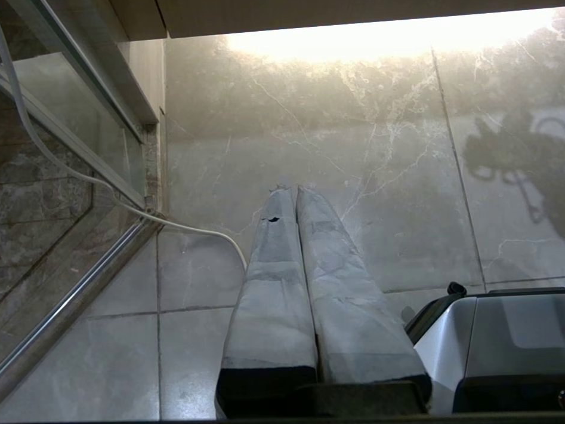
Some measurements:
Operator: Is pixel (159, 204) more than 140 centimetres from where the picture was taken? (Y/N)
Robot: N
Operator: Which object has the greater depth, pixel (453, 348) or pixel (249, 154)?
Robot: Pixel (249, 154)
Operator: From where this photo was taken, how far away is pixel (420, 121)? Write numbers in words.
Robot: Eighty-one centimetres
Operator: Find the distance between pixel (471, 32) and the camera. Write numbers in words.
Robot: Eighty-seven centimetres
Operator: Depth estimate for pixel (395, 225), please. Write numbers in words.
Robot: Seventy-four centimetres
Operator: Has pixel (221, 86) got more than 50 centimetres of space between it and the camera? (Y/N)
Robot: Y
